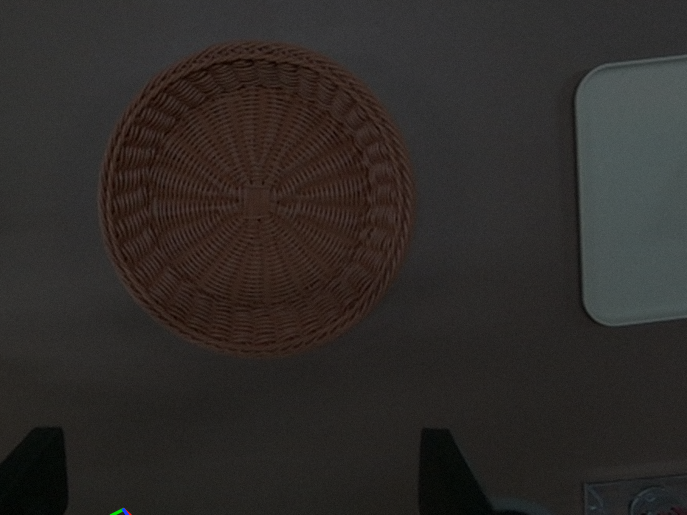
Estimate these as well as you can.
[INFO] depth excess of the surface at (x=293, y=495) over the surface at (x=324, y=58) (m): 0.13
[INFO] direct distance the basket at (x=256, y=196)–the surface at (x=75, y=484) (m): 0.38
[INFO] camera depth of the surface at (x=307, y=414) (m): 0.65
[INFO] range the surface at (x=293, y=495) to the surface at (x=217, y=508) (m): 0.09
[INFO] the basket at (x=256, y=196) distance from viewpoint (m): 0.59
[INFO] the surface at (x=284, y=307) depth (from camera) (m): 0.60
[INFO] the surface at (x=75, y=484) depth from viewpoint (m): 0.64
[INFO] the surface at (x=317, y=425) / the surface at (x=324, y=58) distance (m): 0.38
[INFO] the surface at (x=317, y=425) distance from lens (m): 0.65
